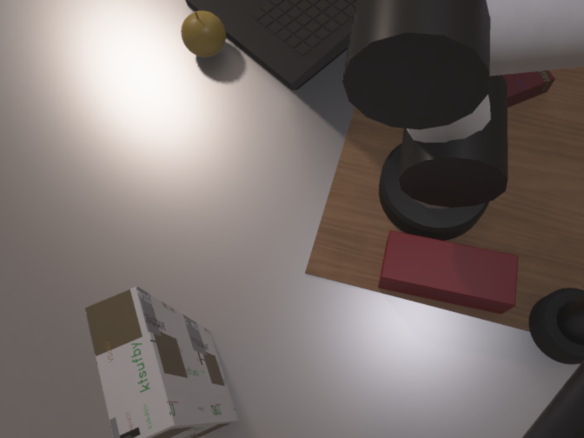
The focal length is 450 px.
(1) distance from camera to the block located at (449,272)? A rough figure will do. Spell it out.
Solution: forty-five centimetres
(2) Distance from the box located at (157,369) to the spot at (73,131)? A rough figure will do. Spell it out.
Solution: forty-four centimetres
(3) Taking depth into account, what's the distance between the block located at (449,272) and the spot at (275,71)? A rough figure will do. Spell it out.
Solution: thirty-five centimetres
(4) Work out which of the spot at (463,325) and the box located at (157,369) is closer to the camera.
Solution: the box located at (157,369)
(5) I'd like the distance from the camera to the spot at (525,403). A rough figure will do. Spell it out.
Solution: forty-four centimetres
(6) What depth would a depth sensor at the camera report for the spot at (275,71)? A rough figure will do. Spell it out.
Solution: sixty-one centimetres
(7) Along the viewing direction, how far away is the spot at (392,175)? A rough figure will do. Spell it out.
Solution: fifty-one centimetres
(8) Say which is nearer to the lens: the spot at (320,40) or the spot at (242,414).
Solution: the spot at (242,414)
